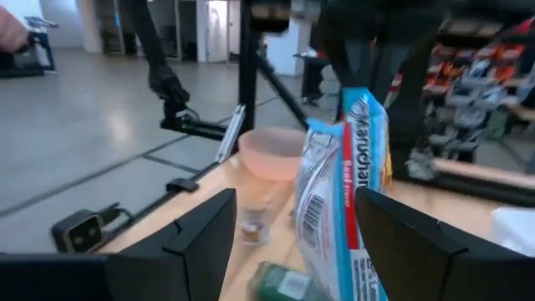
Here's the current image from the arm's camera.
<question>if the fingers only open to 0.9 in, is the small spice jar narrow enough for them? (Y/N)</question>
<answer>N</answer>
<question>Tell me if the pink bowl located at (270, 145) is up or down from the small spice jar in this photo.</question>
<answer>Up</answer>
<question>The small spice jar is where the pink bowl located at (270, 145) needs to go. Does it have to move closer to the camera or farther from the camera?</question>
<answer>Closer</answer>
